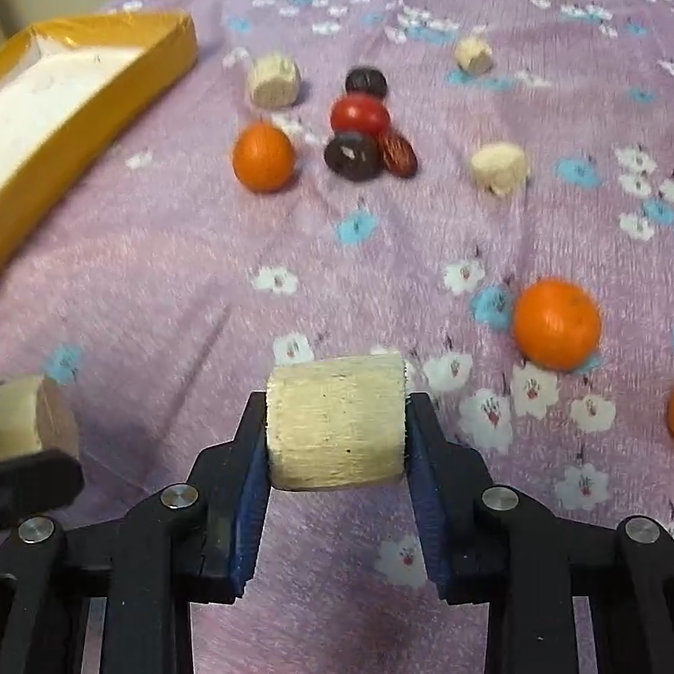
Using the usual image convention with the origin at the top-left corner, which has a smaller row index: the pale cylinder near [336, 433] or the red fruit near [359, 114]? the red fruit
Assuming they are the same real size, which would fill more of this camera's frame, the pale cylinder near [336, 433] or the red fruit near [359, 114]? the pale cylinder
